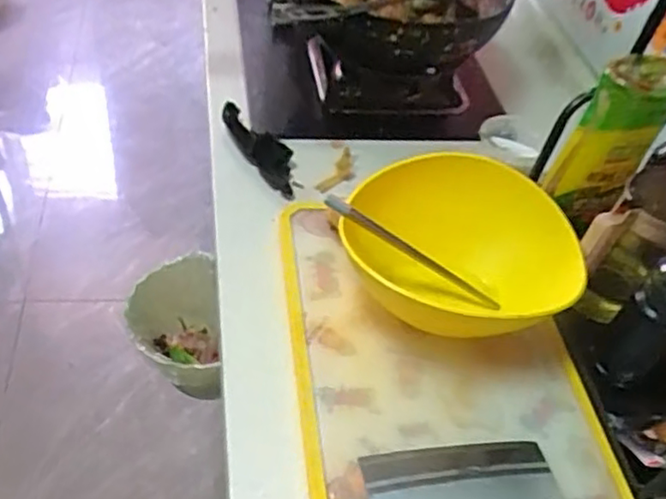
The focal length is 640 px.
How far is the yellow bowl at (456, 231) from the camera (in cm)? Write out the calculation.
Endpoints: (340, 240), (579, 240)
True span ≈ 26.4 cm
Span in the image = 579 - 340 = 239 px
Depth = focal length · true span / span in the image = 640 · 26.4 / 239 = 70.7 cm
